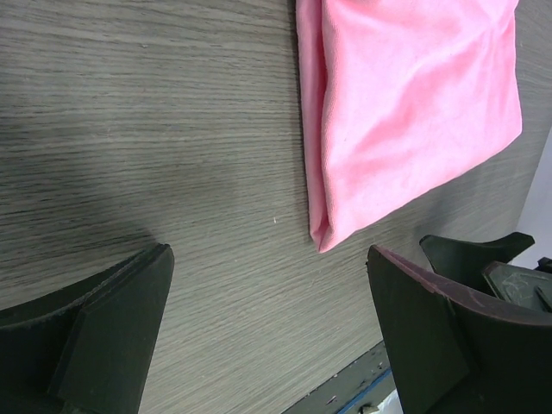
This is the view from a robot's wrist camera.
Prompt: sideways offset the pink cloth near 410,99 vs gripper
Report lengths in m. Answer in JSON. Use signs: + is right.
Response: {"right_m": 0.089}

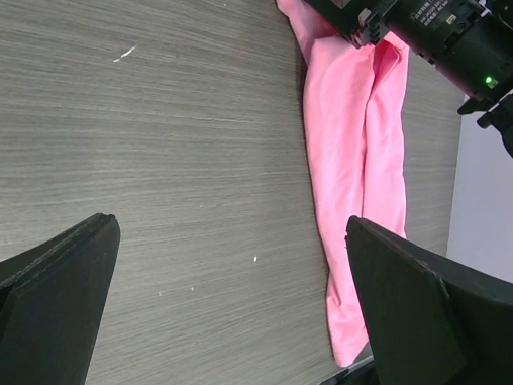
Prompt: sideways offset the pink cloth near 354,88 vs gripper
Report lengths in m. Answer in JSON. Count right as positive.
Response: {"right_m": 0.145}

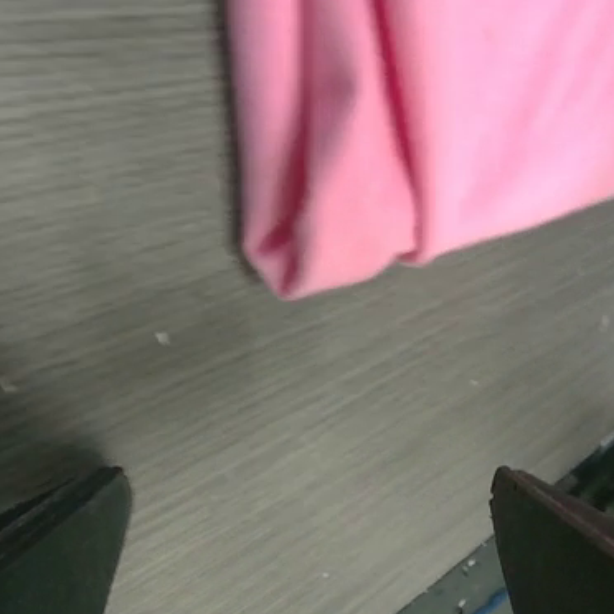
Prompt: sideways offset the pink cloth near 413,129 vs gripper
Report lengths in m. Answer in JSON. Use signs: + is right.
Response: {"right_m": 0.025}

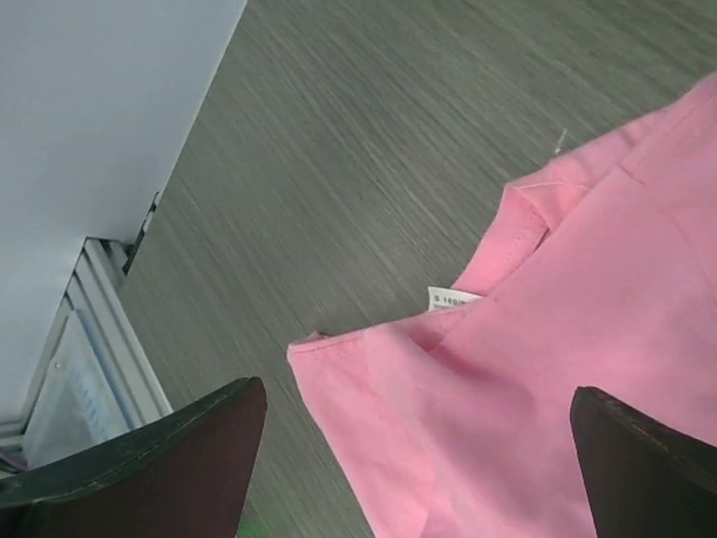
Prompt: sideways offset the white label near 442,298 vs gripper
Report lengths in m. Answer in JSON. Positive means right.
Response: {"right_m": 0.011}

